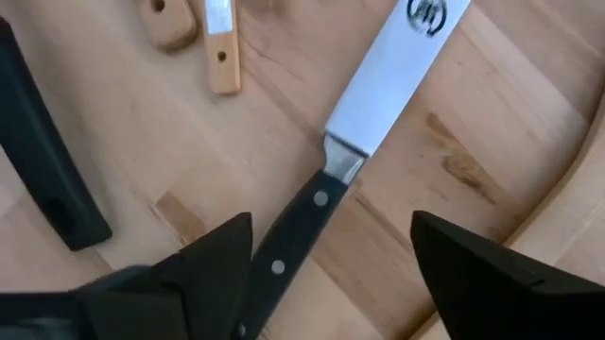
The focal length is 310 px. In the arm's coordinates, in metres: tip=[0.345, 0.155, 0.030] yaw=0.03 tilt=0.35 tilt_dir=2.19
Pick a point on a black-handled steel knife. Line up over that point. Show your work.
Black-handled steel knife: at (294, 235)
Where the gripper would land: (344, 203)
Gap right in the image: about -0.020 m
Gap up in the image: about -0.013 m
Image right, in the arm's axes = (cos(yaw), sin(yaw)) = (cos(0.03), sin(0.03)) = (1.000, 0.030)
Image up, in the arm's axes = (-sin(yaw), cos(yaw)) = (-0.030, 1.000)
Move = gap right * image right + gap up * image up = -0.020 * (1.000, 0.030) + (-0.013) * (-0.030, 1.000) = (-0.020, -0.014) m
New position = tip + move = (0.345, 0.155) + (-0.020, -0.014) = (0.325, 0.141) m
Length of the move = sqrt((-0.020)^2 + (-0.014)^2) = 0.024 m
Already lined up (within 0.02 m)? 0.024 >= 0.02, so no
